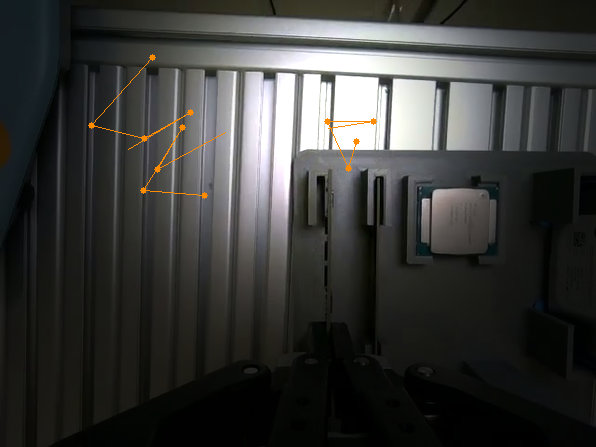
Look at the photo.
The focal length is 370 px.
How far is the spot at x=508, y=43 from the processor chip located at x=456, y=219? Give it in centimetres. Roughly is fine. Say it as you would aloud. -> Thirteen centimetres
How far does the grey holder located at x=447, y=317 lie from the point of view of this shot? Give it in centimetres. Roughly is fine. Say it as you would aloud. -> Twenty-five centimetres
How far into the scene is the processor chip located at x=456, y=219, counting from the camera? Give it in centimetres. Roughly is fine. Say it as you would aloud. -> Twenty-four centimetres
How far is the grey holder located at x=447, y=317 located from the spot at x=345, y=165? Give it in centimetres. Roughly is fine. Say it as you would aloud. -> Thirteen centimetres
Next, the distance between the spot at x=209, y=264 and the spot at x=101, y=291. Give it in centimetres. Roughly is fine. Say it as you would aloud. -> Eight centimetres
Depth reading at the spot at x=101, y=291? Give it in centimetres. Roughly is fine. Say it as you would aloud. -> Twenty-five centimetres
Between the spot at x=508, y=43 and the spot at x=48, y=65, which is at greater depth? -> The spot at x=508, y=43
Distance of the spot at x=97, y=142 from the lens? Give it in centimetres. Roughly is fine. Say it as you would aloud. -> Twenty-five centimetres
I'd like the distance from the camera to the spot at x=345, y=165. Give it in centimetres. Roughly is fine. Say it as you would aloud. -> Twenty-five centimetres
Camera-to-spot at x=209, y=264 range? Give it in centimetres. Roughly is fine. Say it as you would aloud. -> Twenty-six centimetres
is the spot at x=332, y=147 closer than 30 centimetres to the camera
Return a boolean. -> True
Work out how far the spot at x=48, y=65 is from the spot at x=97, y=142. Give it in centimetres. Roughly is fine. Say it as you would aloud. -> Six centimetres
